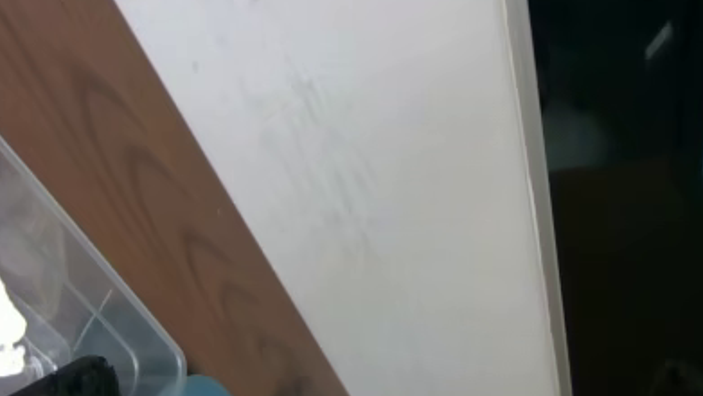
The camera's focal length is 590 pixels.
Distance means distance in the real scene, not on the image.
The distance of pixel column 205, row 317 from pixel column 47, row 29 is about 32.6 cm.
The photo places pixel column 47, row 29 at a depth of 48.8 cm.
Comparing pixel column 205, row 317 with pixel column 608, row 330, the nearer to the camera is pixel column 205, row 317.
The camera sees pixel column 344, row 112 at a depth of 63.7 cm.
